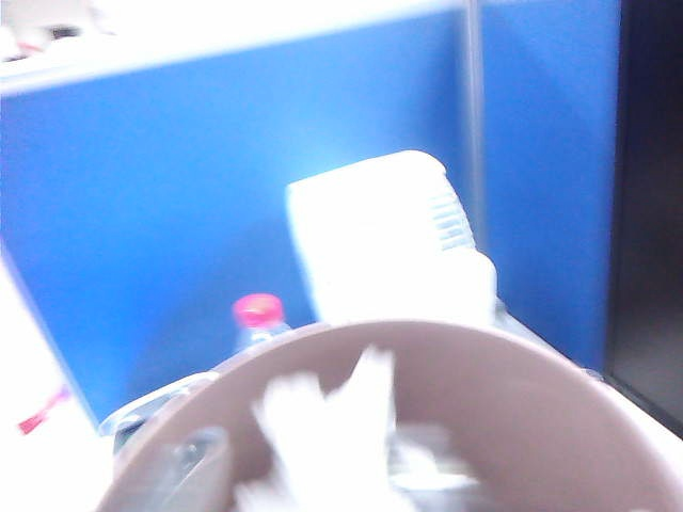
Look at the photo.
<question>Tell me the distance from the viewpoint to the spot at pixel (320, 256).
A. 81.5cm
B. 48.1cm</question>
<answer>B</answer>
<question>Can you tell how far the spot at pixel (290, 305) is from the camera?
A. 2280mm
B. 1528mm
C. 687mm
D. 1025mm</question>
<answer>C</answer>
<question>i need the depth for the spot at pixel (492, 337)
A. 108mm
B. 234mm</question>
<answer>B</answer>
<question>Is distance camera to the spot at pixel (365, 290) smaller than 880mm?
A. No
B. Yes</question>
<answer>B</answer>
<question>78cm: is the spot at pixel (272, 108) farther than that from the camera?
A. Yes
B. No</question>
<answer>B</answer>
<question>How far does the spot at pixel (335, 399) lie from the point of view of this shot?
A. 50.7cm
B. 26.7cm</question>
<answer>B</answer>
